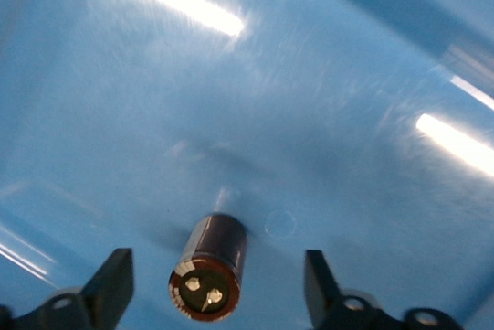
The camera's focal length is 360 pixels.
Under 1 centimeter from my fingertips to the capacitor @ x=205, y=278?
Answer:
no
